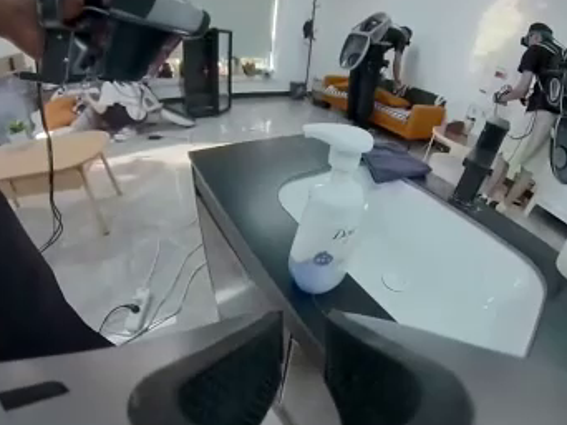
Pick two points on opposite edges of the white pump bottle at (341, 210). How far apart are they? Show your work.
Real size ≈ 5.0 cm
Opposite edges: (306, 206), (364, 213)
Apparent size = √((364 − 306)² + (213 − 206)²) = 58 px
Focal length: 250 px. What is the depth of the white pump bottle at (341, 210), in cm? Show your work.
Distance = focal length × real size ÷ apparent size = 250 × 5.0 ÷ 58 = 21.6 cm
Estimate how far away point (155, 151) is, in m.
1.97
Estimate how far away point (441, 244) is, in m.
0.39
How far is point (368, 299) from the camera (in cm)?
25.8
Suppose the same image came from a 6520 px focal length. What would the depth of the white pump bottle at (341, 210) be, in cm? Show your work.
Distance = focal length × real size ÷ apparent size = 6520 × 5.0 ÷ 58 = 562.1 cm
